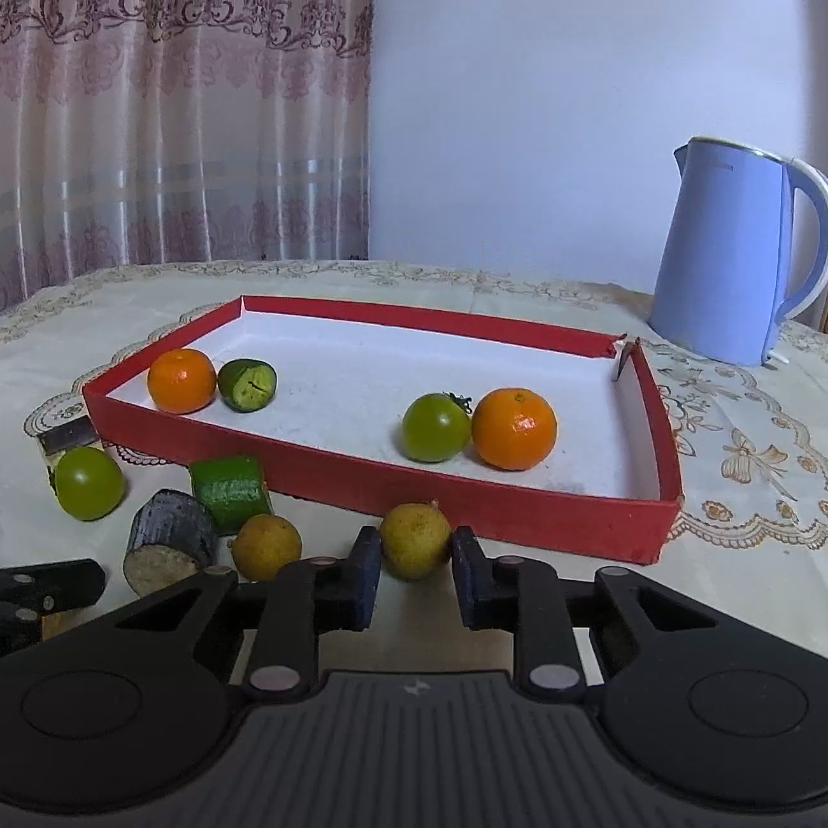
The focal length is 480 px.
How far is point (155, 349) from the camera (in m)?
0.278
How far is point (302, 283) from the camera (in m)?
0.520
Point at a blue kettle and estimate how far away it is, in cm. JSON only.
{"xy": [722, 303], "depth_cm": 38.3}
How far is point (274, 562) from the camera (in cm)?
14.9
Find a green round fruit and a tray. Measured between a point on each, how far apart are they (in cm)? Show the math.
Green round fruit: at (248, 383), depth: about 25.6 cm
Tray: at (350, 364), depth: about 32.6 cm
Difference in the image plane: about 5.2 cm
Depth difference = 32.6 - 25.6 = 7.0 cm
Straight-line distance = sqrt(difference in the image plane^2 + depth difference^2) = sqrt(5.2^2 + 7.0^2) = 8.7 cm
